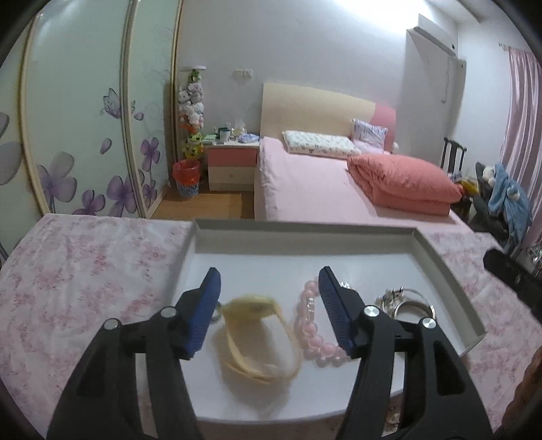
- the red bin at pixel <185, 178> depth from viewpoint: 166.7cm.
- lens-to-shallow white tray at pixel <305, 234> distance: 25.5cm.
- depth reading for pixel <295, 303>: 19.4cm.
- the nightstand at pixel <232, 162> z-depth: 174.5cm.
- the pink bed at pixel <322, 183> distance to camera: 119.5cm.
